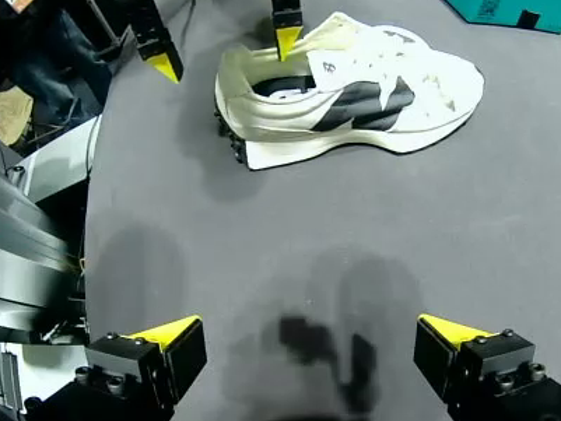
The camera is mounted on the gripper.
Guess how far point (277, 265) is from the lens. approx. 26.6 centimetres
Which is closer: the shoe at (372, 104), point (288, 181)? the shoe at (372, 104)
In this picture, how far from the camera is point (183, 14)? approx. 46.6 centimetres
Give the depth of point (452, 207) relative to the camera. approx. 25.7 centimetres
